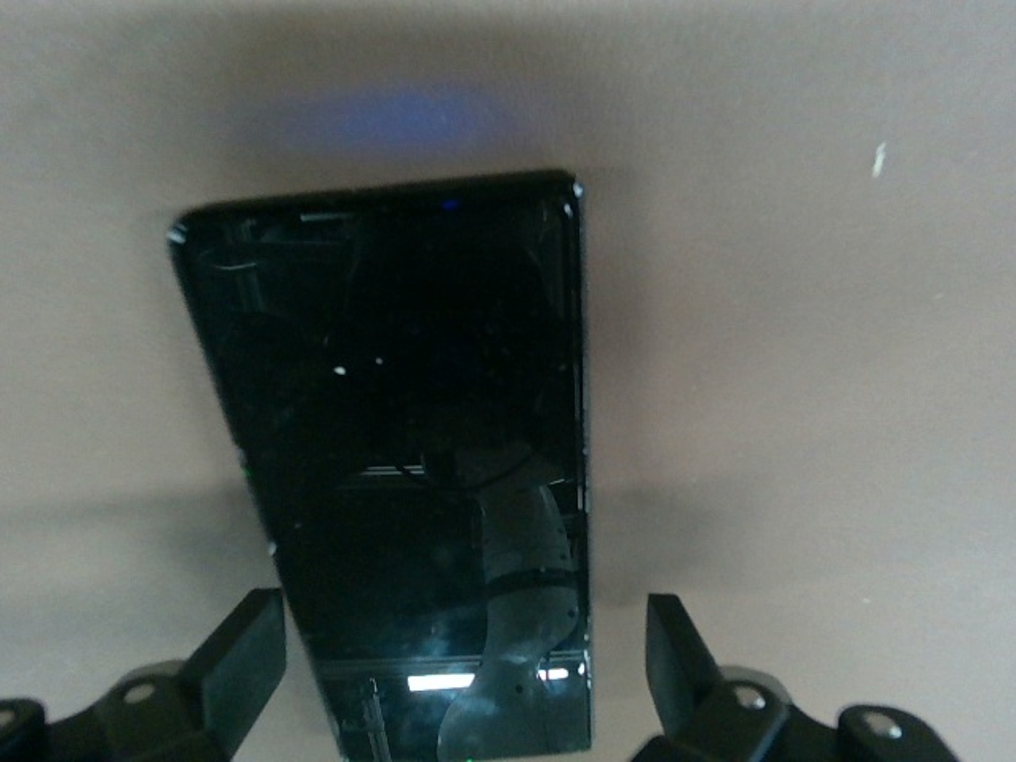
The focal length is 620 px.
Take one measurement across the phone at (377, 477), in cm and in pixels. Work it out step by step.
Physical size ≈ 6.9 cm
Opposite edges: (250, 489), (586, 459)
Size in pixels = sqrt((586 - 250)^2 + (489 - 459)^2) = 337 px
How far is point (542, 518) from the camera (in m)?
0.13
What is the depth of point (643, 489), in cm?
14.6
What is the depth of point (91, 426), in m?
0.13
